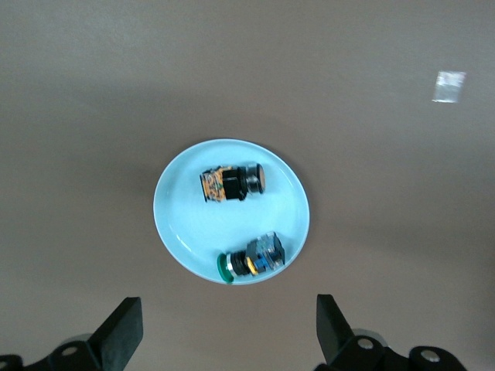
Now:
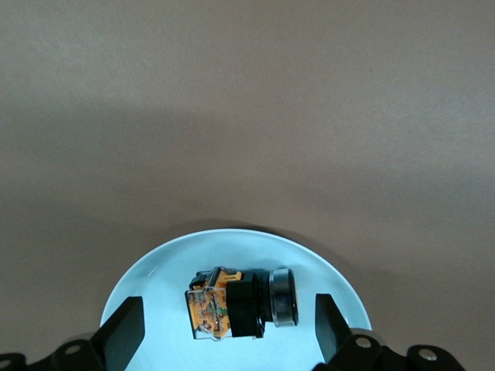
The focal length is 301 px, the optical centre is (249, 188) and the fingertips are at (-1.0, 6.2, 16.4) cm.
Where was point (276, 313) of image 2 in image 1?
[249, 186]
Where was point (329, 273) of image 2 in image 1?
[282, 166]
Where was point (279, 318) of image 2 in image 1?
[251, 188]
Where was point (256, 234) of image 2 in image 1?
[241, 143]
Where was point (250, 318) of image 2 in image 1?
[235, 188]
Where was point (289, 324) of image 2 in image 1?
[257, 193]
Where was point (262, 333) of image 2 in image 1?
[243, 198]
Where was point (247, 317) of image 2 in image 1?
[234, 188]
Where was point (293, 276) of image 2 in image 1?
[259, 167]
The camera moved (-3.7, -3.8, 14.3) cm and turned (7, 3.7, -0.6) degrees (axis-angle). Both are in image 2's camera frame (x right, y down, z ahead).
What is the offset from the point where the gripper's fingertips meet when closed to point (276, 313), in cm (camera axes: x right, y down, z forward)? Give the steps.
Same point in image 1: (249, 186)
Lens distortion: small
Corrected for the turn = (249, 186) rotated by (-7, -3.7, 0.6) degrees = (229, 223)
Shift in y = 223 - 313 = -90 px
Pixels from centre = 223 - 188 = 35 px
Depth = (focal length · move down - pixels from centre · move ahead) / shift = (301 · (-3.8) - 35 · 14.3) / (-90) = (-1143.8 - 500.5) / (-90) = -1644.3 / (-90) = 18.3 cm
Right of the camera = (x - centre x) · depth / focal length = (276 - 249) · 18.3 / 301 = 1.6 cm
Down from the camera = (y - centre y) · depth / focal length = (313 - 188) · 18.3 / 301 = 7.6 cm
From the fingertips = (right, down, depth) - fingertips = (1.6, 7.6, 18.3) - (-1.0, 6.2, 16.4) = (2.6, 1.4, 1.9) cm
Is that point where the fingertips would close? no
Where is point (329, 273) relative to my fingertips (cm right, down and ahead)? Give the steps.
Same point in image 1: (282, 166)
Lens distortion: small
Corrected for the turn = (282, 166) rotated by (-7, -3.7, 0.6) degrees = (262, 203)
Shift in y = 203 - 273 = -70 px
Pixels from centre = 203 - 188 = 15 px
Depth = (focal length · move down - pixels from centre · move ahead) / shift = (301 · (-3.8) - 15 · 14.3) / (-70) = (-1143.8 - 214.5) / (-70) = -1358.3 / (-70) = 19.4 cm
Right of the camera = (x - centre x) · depth / focal length = (329 - 249) · 19.4 / 301 = 5.2 cm
Down from the camera = (y - centre y) · depth / focal length = (273 - 188) · 19.4 / 301 = 5.5 cm
From the fingertips = (right, down, depth) - fingertips = (5.2, 5.5, 19.4) - (-1.0, 6.2, 16.4) = (6.2, -0.7, 3.0) cm
Is that point where the fingertips would close? no
